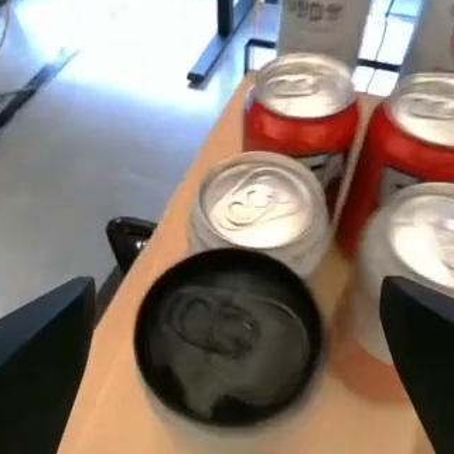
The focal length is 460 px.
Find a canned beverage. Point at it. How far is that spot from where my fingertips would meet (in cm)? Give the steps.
Where the fingertips would meet: at (233, 295), depth ≈ 11.0 cm
Canned beverage: at (258, 211), depth ≈ 19.7 cm
Forward = object depth − fingertip depth = 19.7 − 11.0 = 8.7 cm
Right of the fingertips ≈ 1.9 cm
Down from the fingertips ≈ -2.1 cm
Distance = √(forward² + right² + down²) = √(8.7² + 1.9² + (-2.1)²) = 9.1 cm
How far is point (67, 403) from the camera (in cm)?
9.1
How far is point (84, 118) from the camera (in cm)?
193.7
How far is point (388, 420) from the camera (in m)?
0.252
